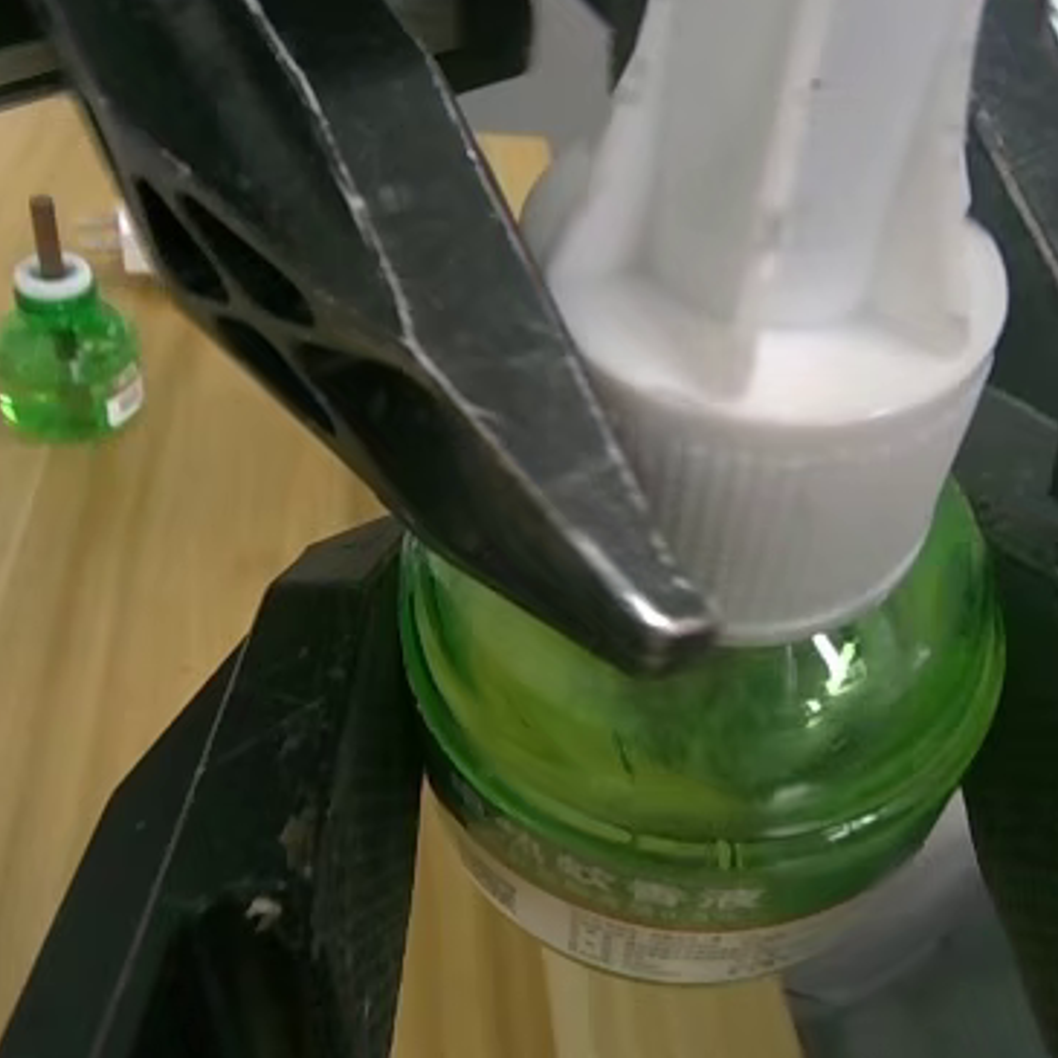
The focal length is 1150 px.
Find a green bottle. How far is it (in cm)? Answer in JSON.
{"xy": [62, 349], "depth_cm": 33.9}
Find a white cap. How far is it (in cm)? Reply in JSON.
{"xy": [778, 282], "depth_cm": 5.4}
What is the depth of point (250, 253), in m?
0.064
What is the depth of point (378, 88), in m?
0.061
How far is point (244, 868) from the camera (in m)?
0.058
